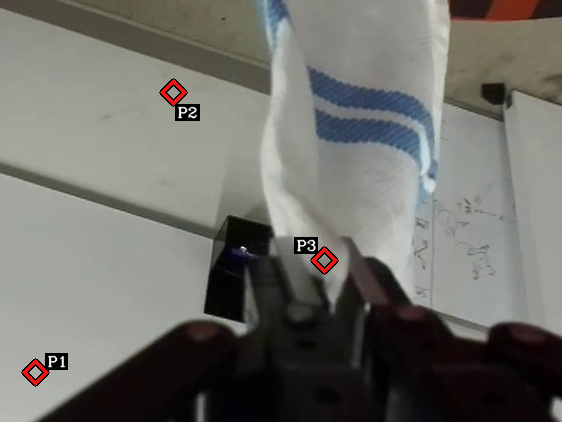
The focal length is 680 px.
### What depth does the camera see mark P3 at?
0.16 meters.

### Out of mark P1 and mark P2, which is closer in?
Mark P1.

